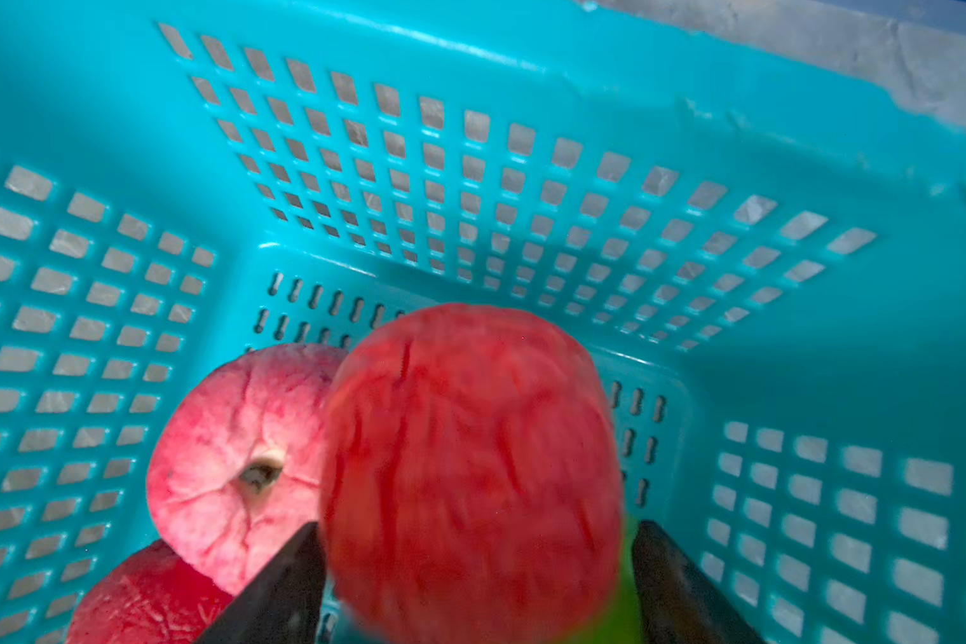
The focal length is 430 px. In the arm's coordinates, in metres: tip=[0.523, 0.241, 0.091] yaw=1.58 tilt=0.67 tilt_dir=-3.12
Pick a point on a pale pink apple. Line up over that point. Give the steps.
Pale pink apple: at (238, 471)
Spot straight below the gripper: (482, 548)
Offset right in the image ≈ -0.063 m
Offset up in the image ≈ 0.013 m
Image right, in the arm's axes = (cos(yaw), sin(yaw)) = (cos(1.58), sin(1.58)) = (-0.009, 1.000)
Image up, in the arm's axes = (-sin(yaw), cos(yaw)) = (-1.000, -0.009)
Move = offset right × image right + offset up × image up = -0.063 × (-0.009, 1.000) + 0.013 × (-1.000, -0.009) = (-0.012, -0.063) m
Target = tip + move = (0.523, 0.241) + (-0.012, -0.063) = (0.511, 0.178) m
Length of the move = √((-0.012)² + (-0.063)²) = 0.064 m
Lined up before the move (within 0.02 m)? 0.064 ≥ 0.02, so no
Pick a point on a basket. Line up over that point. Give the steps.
Basket: at (541, 81)
Spot straight below the gripper: (482, 548)
Offset right in the image ≈ 0.011 m
Offset up in the image ≈ 0.086 m
Image right, in the arm's axes = (cos(yaw), sin(yaw)) = (cos(1.58), sin(1.58)) = (-0.009, 1.000)
Image up, in the arm's axes = (-sin(yaw), cos(yaw)) = (-1.000, -0.009)
Move = offset right × image right + offset up × image up = 0.011 × (-0.009, 1.000) + 0.086 × (-1.000, -0.009) = (-0.086, 0.010) m
Target = tip + move = (0.523, 0.241) + (-0.086, 0.010) = (0.437, 0.251) m
Length of the move = √((-0.086)² + 0.010²) = 0.087 m
Lined up before the move (within 0.02 m)? 0.087 ≥ 0.02, so no
